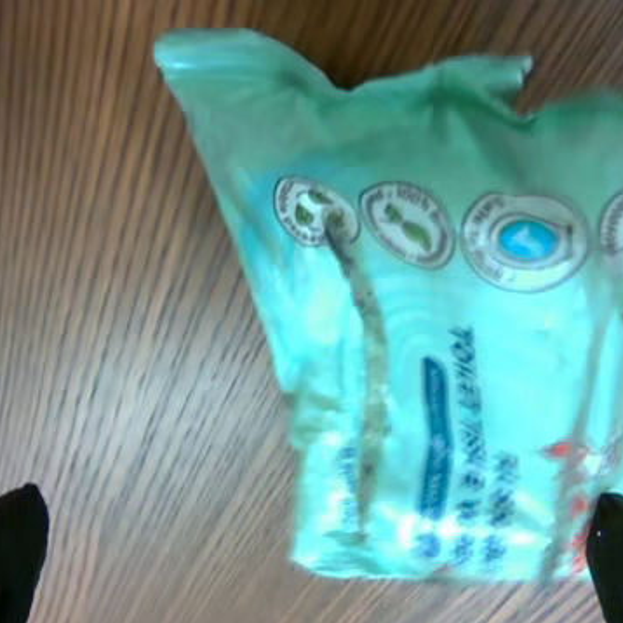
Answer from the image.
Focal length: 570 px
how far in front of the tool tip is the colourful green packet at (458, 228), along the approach 1.5 centimeters
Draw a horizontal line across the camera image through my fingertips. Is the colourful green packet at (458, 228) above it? yes
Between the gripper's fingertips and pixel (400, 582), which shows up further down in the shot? pixel (400, 582)
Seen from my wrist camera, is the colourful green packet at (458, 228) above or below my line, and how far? up 4.6 centimeters
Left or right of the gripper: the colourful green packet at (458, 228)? right
